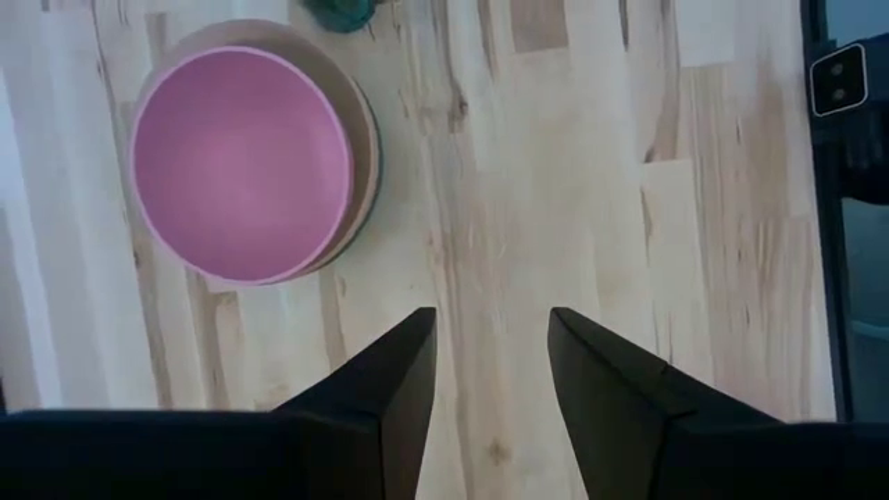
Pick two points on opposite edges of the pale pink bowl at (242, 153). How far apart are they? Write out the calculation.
Physical size ≈ 13.9 cm
Edge pixels: (198, 55), (285, 278)
Apparent size = sqrt((285 - 198)^2 + (278 - 55)^2) = 239 px
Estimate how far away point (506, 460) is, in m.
0.391
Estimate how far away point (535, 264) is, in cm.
38.0
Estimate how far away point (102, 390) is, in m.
0.403
